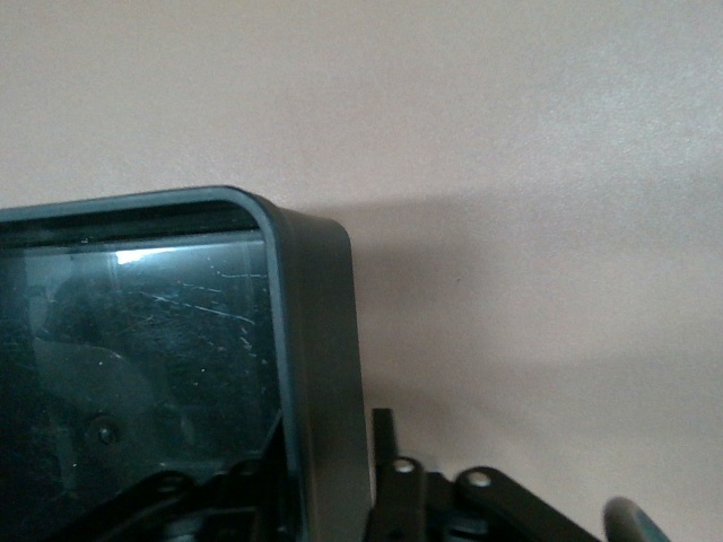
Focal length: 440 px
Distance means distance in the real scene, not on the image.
Question: The point at column 568, row 495 is how far from the point at column 281, row 494? No need to be exact. Tell me briefly.
Answer: It comes to 0.15m.

Question: The point at column 618, row 347 is how far from the point at column 416, row 328? No need to be exact. Tell me briefly.
Answer: It comes to 0.09m.

Question: The point at column 118, row 525 is how far from the point at column 580, row 523? No need to be exact. Tell me briefly.
Answer: It comes to 0.19m.

Question: The point at column 281, row 494 or the point at column 568, row 495: which one is farther away from the camera? Tell me briefly.
Answer: Looks like the point at column 568, row 495.

Question: How far away does the point at column 580, row 523 sit from the point where this was shot? No need to be exact. Tell me briefly.
Answer: Depth: 0.19m.

Question: Which is further off, the point at column 118, row 525 or the point at column 416, row 328? Tell me briefly.
Answer: The point at column 416, row 328, it's more distant.

Question: Depth of the point at column 618, row 347 from the viewer? No need to be exact. Tell me briefly.
Answer: I'd estimate 0.18m.

